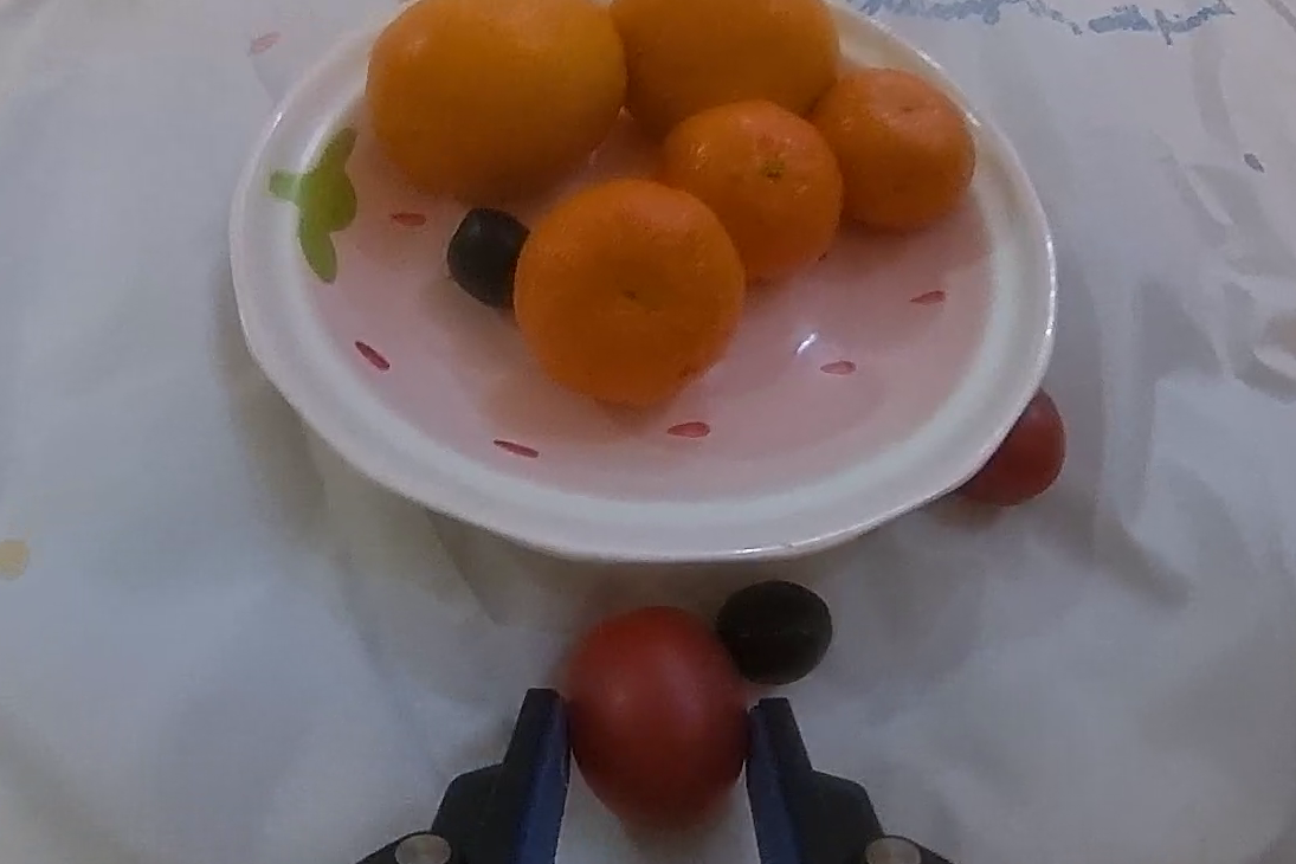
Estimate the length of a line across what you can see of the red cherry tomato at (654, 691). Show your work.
True size ~ 3.8 cm
Edge pixels: (643, 610), (674, 828)
Size in the image = sqrt((674 - 643)**2 + (828 - 610)**2) = 220 px
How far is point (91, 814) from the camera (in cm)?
10.4
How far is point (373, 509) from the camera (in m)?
0.14
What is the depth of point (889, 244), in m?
0.17
